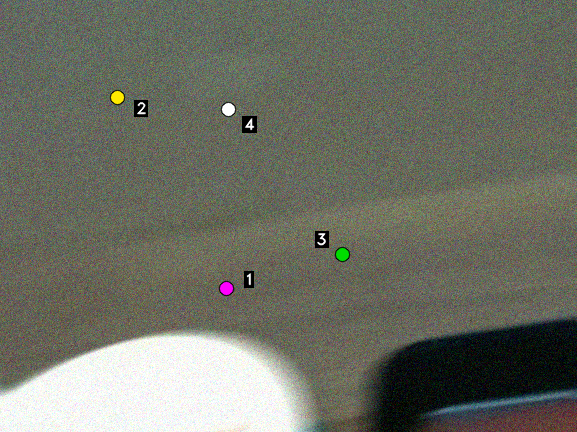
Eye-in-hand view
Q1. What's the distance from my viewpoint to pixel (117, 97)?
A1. 0.66 m

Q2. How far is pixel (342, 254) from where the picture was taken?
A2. 0.58 m

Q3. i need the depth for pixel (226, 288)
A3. 0.57 m

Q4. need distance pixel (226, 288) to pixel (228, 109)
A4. 0.14 m

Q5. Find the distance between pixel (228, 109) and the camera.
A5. 0.64 m

